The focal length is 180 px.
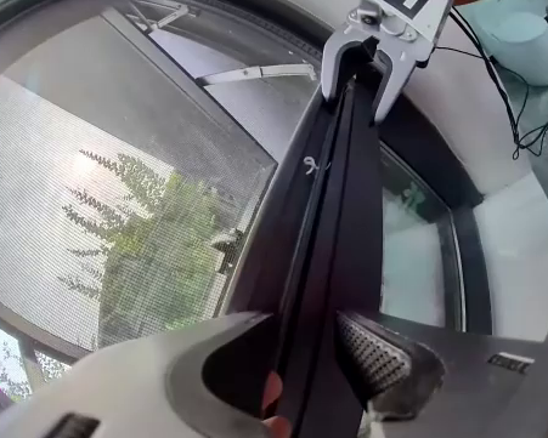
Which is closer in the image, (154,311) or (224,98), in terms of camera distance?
(154,311)

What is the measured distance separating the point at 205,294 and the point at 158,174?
0.295 metres

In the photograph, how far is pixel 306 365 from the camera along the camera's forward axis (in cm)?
8.6

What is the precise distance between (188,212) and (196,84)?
35.1 centimetres

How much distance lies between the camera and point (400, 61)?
0.138 metres

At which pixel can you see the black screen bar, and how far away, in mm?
(329,211), 122 mm

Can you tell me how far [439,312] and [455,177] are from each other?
48.0cm

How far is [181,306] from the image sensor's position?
38.0 cm

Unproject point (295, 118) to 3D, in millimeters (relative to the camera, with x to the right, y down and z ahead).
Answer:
(57, -304, 509)

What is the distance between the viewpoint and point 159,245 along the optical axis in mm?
374

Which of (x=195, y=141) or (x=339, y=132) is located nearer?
(x=339, y=132)

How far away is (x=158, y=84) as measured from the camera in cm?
40.1

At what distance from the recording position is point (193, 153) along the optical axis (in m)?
0.454

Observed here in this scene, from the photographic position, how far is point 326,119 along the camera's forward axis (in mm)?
171

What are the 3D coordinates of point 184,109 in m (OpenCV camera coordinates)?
(-0.251, -0.291, 0.446)

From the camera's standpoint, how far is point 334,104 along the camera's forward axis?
188 mm

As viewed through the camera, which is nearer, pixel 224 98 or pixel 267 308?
pixel 267 308

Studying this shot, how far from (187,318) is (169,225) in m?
0.212
